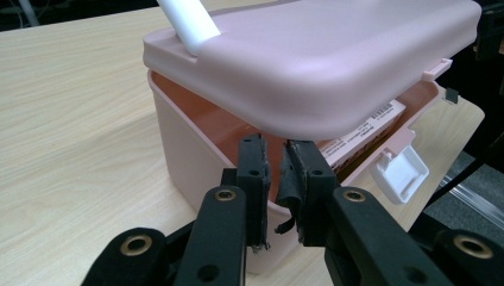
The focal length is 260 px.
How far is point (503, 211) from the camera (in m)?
1.087
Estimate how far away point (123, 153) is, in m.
0.286
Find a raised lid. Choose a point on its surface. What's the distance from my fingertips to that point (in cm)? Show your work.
Where the fingertips would meet: at (275, 157), depth ≈ 11.2 cm
Raised lid: at (321, 53), depth ≈ 10.1 cm
Ahead = object depth - fingertip depth = 10.1 - 11.2 = -1.1 cm
Right of the fingertips ≈ 1.7 cm
Down from the fingertips ≈ -4.2 cm
Distance = √(ahead² + right² + down²) = √((-1.1)² + 1.7² + (-4.2)²) = 4.7 cm
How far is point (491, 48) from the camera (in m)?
0.253
